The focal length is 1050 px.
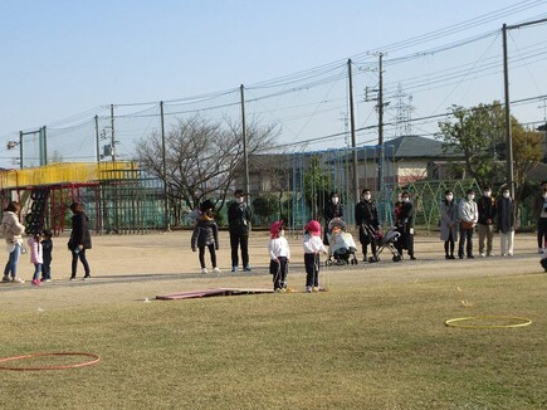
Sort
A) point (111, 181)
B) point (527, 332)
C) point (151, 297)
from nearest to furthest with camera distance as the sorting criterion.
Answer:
point (527, 332), point (151, 297), point (111, 181)

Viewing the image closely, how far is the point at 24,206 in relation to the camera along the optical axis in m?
73.0

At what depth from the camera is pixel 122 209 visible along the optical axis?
63.5 meters

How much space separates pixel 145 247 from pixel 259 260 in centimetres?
1341

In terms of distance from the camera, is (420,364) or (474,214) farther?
(474,214)

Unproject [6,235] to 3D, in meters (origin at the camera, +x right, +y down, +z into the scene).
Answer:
(-5.53, 0.64, 21.60)

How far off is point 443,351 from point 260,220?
53765 mm

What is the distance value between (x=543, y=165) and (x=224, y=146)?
21628 millimetres

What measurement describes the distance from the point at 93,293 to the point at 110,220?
4512 cm

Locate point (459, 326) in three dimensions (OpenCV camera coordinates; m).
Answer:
(2.26, 1.47, 12.69)

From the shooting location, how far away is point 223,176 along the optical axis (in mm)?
73417

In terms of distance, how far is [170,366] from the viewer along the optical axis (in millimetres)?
10328

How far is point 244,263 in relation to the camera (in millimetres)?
23871

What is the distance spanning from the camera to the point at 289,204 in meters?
58.9

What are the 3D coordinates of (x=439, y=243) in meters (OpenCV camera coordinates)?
(5.88, 1.36, 37.16)

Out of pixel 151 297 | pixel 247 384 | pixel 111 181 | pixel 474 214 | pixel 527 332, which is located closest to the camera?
pixel 247 384

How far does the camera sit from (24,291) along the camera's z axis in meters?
20.0

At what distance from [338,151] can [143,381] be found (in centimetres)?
3562

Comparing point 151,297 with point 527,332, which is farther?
point 151,297

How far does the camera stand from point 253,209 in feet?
216

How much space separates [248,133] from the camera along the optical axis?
7422 centimetres

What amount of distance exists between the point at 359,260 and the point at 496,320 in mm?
14393

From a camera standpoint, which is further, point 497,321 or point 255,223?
point 255,223
